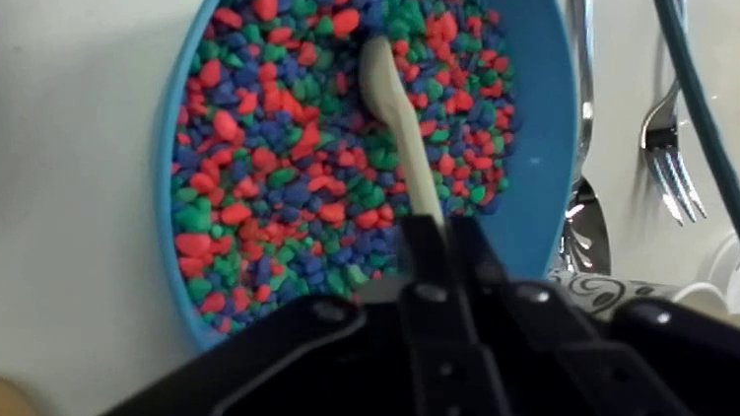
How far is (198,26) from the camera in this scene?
0.551 feet

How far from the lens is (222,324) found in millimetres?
211

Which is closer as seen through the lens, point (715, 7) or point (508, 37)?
point (508, 37)

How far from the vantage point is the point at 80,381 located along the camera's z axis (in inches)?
9.03

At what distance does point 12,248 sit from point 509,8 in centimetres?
18.6

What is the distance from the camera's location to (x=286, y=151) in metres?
0.227

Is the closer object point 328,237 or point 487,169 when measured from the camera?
point 328,237

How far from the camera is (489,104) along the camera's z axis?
27.2 centimetres

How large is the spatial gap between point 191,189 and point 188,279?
0.025 metres

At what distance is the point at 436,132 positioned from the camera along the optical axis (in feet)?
0.852

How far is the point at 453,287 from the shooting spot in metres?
0.138

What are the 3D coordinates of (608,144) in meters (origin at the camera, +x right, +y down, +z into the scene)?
(0.135, -0.036, 0.425)

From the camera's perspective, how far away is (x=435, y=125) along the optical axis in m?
0.258

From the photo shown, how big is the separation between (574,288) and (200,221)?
0.500 feet

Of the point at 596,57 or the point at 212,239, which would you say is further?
the point at 596,57

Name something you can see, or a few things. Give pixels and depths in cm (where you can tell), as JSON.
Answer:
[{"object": "fork", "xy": [661, 135], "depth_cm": 45.5}, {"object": "pale spoon", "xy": [403, 123]}, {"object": "shiny metal spoon", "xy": [586, 44]}, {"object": "small blue bowl", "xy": [543, 123], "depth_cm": 28.4}]

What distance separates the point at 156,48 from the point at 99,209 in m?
0.055

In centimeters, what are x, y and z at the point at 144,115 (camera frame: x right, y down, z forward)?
(-7.4, -3.0, 23.0)
